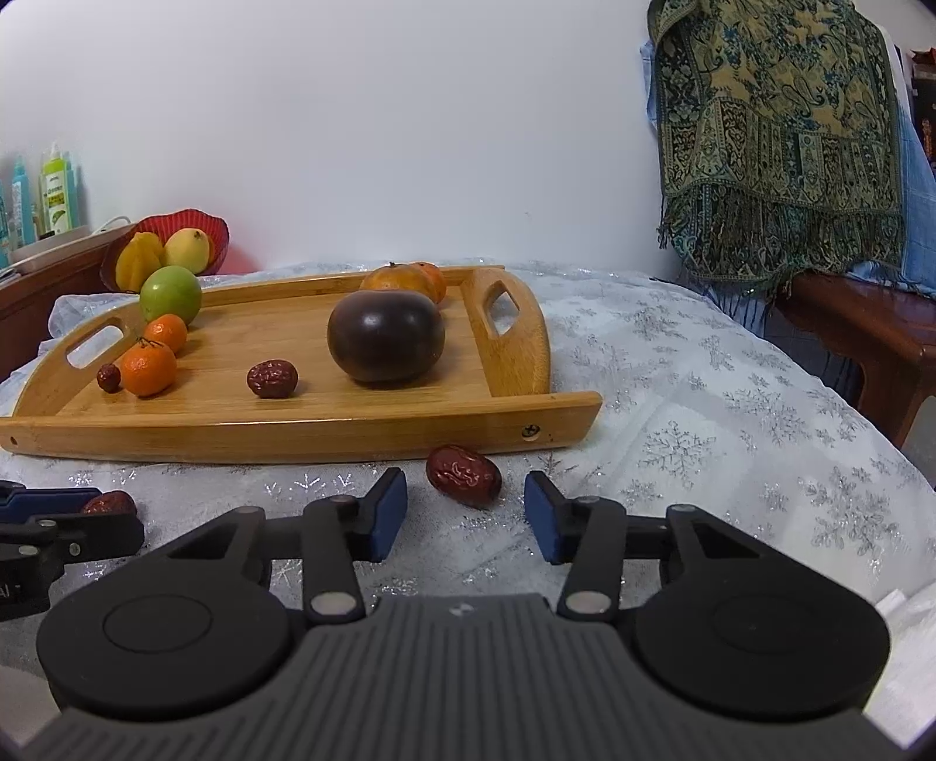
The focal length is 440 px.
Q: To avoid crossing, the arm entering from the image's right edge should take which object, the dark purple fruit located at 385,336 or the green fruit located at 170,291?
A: The dark purple fruit.
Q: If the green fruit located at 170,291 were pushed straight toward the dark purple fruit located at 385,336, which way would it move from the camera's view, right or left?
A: Right.
